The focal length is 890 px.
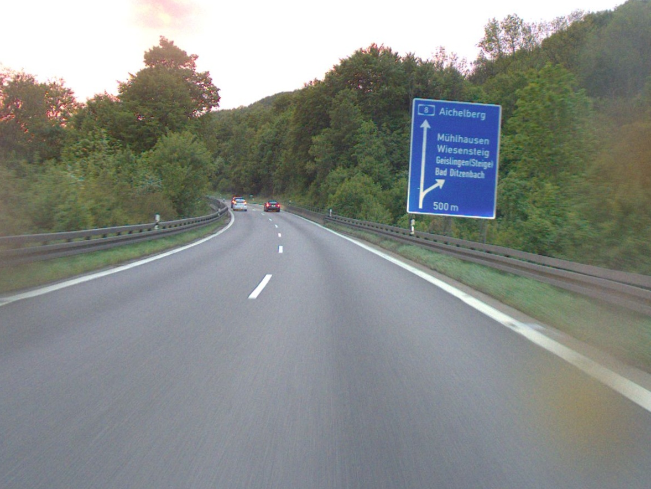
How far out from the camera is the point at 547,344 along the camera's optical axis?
1090cm

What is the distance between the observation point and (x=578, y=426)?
6599mm

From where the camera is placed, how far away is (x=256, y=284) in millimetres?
19321

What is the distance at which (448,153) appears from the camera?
44.8 meters

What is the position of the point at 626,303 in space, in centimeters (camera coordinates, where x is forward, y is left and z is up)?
(1236, -420, -78)

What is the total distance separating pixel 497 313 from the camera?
14379 mm

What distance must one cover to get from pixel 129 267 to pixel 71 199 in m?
13.5

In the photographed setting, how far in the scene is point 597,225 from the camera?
1246 inches

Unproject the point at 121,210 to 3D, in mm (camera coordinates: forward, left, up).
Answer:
(43996, 9993, 1616)

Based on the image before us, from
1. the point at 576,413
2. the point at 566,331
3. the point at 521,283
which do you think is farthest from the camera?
the point at 521,283

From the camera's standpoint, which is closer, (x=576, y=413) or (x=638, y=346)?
(x=576, y=413)

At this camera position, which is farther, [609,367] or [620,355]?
[620,355]

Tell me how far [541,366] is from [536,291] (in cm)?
642

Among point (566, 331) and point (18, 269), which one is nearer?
point (566, 331)

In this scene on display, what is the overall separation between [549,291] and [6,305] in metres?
8.98

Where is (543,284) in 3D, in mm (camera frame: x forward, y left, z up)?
(15914, -3898, -687)

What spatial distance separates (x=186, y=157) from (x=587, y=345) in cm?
6017

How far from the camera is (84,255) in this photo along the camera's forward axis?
79.2ft

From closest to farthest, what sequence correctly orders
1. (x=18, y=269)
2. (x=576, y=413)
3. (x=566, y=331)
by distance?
1. (x=576, y=413)
2. (x=566, y=331)
3. (x=18, y=269)

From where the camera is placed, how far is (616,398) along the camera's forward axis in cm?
761

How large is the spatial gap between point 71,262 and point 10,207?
22.7 meters

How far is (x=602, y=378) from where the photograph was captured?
8.57 metres

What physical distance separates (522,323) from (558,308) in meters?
0.89
